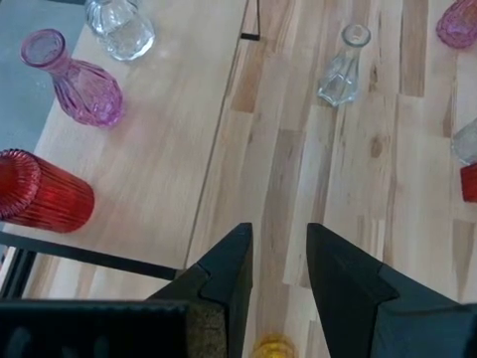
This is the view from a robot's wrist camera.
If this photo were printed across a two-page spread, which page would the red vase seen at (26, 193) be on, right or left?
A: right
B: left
B
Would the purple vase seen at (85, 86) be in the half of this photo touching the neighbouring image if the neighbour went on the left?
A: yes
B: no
A
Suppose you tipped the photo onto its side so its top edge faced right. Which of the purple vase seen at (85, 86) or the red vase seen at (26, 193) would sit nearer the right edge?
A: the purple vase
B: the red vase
A
